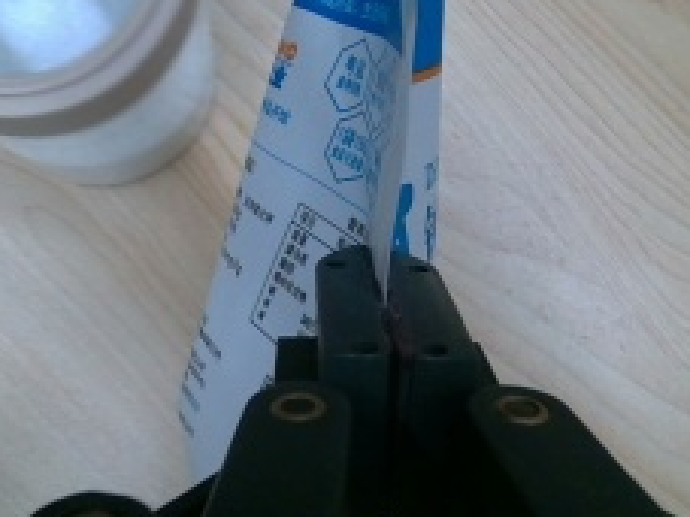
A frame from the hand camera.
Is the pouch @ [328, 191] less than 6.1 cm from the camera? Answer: No.
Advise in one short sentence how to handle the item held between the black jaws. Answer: Grip it gently but firmly by its edge so that it doesn't get squashed or slip.
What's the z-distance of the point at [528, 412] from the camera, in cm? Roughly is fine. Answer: 8
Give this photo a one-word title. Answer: Grasp
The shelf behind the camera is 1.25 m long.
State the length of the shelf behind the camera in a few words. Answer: 1.25 m
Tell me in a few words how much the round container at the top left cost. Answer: Can't tell its price from a photo.
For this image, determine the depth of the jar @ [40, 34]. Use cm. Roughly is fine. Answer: 16
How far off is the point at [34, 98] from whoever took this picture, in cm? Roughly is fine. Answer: 14
